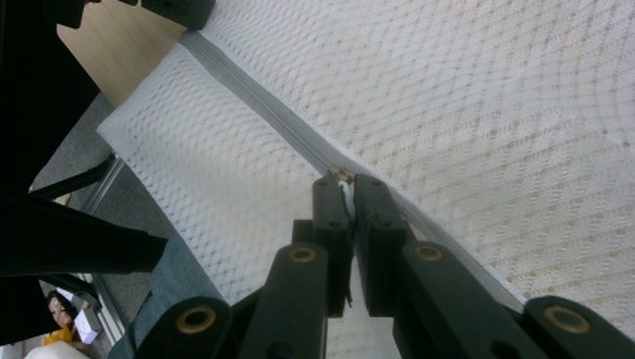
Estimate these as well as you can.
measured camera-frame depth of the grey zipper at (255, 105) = 8 inches
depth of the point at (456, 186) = 6 inches
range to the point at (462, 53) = 6 inches
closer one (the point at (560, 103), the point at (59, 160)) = the point at (560, 103)
